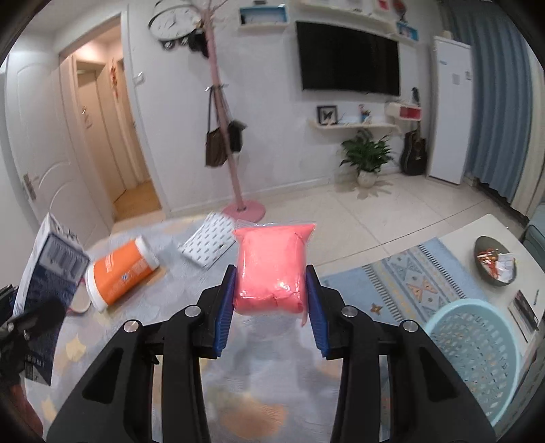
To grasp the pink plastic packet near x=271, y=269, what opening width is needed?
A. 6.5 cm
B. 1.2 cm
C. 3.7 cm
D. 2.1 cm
C. 3.7 cm
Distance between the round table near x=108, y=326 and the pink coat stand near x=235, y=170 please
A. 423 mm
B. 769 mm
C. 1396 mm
C. 1396 mm
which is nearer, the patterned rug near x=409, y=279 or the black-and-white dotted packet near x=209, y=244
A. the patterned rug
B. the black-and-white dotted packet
B. the black-and-white dotted packet
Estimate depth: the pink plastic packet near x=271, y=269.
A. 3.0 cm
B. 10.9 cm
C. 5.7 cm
B. 10.9 cm
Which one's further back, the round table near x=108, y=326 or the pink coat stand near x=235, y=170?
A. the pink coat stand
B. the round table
A. the pink coat stand
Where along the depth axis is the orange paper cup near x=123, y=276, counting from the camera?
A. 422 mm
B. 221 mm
B. 221 mm
